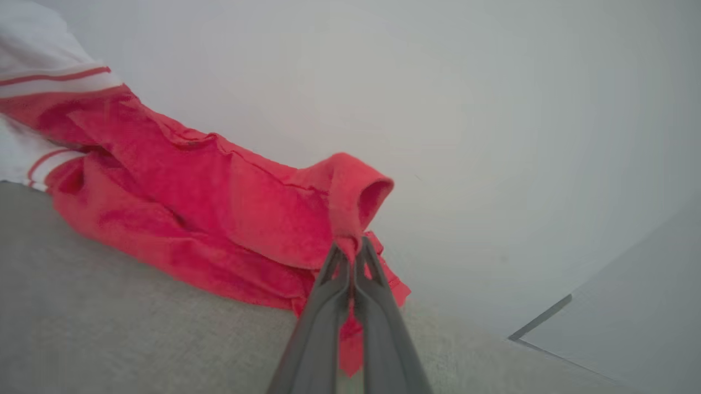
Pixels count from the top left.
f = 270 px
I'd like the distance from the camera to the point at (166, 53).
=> The camera is 27.9 cm from the point at (166, 53).
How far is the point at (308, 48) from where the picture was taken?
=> I'd estimate 24.9 cm.
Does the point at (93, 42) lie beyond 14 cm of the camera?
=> Yes
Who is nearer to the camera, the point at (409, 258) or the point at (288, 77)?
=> It's the point at (288, 77).
